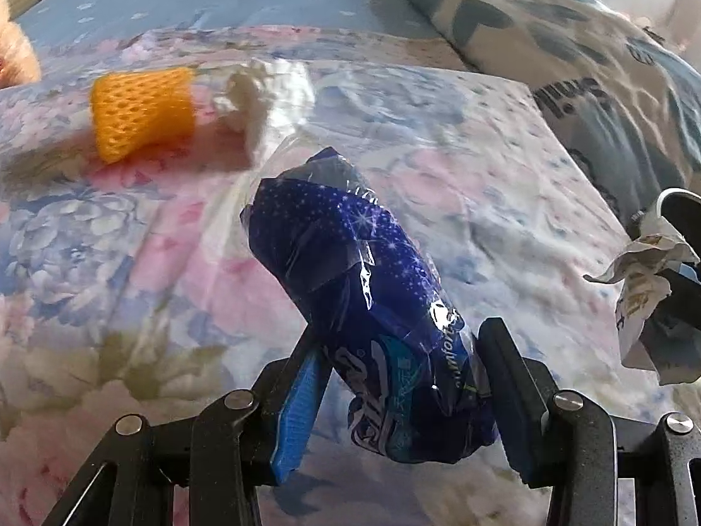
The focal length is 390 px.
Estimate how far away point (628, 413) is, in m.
0.178
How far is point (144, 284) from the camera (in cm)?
17.2
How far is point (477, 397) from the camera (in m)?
0.098
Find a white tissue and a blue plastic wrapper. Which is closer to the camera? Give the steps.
White tissue: at (265, 100), depth ≈ 22.5 cm
Blue plastic wrapper: at (381, 314), depth ≈ 10.3 cm
Depths: 10.3 < 22.5
Closer to the camera: blue plastic wrapper
